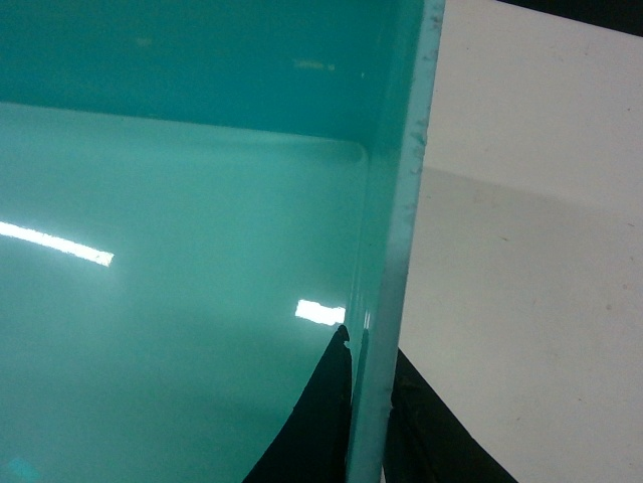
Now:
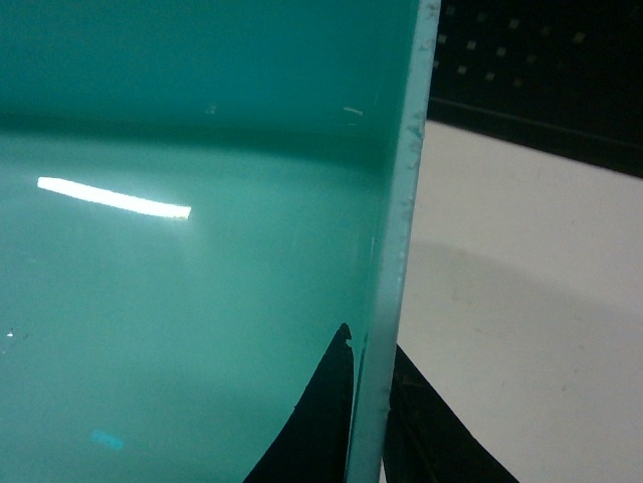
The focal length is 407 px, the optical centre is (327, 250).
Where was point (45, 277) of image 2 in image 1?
out of view
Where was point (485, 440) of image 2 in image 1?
[516, 352]
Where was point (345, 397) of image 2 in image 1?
on the gripper
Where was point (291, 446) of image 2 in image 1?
on the gripper
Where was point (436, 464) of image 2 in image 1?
on the gripper
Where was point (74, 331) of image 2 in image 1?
out of view
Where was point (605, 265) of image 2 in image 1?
out of view
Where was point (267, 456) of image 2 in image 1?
on the gripper
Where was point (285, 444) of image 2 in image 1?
on the gripper
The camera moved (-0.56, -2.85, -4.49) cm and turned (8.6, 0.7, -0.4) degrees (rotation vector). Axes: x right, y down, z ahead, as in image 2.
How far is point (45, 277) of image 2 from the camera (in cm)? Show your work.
Same point in image 1: out of view, so can't triangulate
Estimated depth ≈ 17.5 cm
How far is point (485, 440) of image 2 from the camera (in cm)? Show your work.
Same point in image 1: (516, 352)
Lens distortion: small
Without the rotation = (516, 352) rotated by (-8.6, -0.7, 0.4) degrees = (519, 421)
Shift in x = 519 - 485 = 34 px
Pixels from centre = 519 - 327 = 192 px
Depth = (focal length * move right - pixels from centre * move ahead) / shift = (407 * (-0.56) - 192 * (-4.49)) / 34 = (-227.92 - (-862.08)) / 34 = 634.16 / 34 = 18.7 cm
